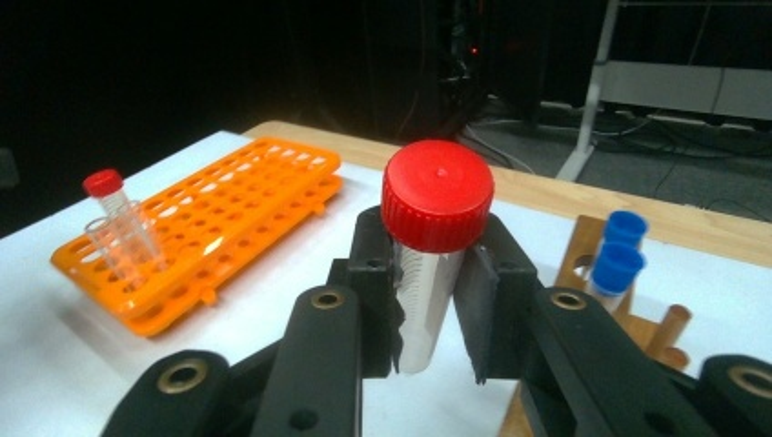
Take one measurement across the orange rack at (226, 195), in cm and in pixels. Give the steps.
Actual size ≈ 23.4 cm
Opposite edges: (94, 299), (339, 163)
Size in the image = √((339 − 94)² + (299 − 163)²) = 280 px
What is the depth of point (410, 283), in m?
0.088
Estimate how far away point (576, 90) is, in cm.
192.4
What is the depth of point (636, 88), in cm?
140.4
